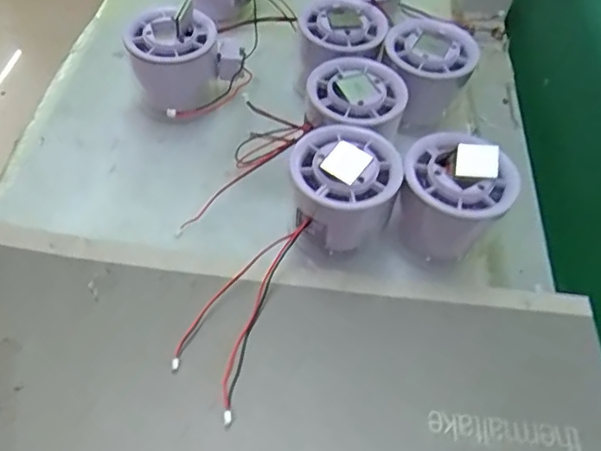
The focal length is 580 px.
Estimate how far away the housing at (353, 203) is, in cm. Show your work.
Endpoints: (343, 125), (343, 253)
Physical span: about 7.0 cm
Span in pixels = 253 - 125 = 128 px
Depth = focal length * physical span / span in pixels = 580 * 7.0 / 128 = 31.7 cm
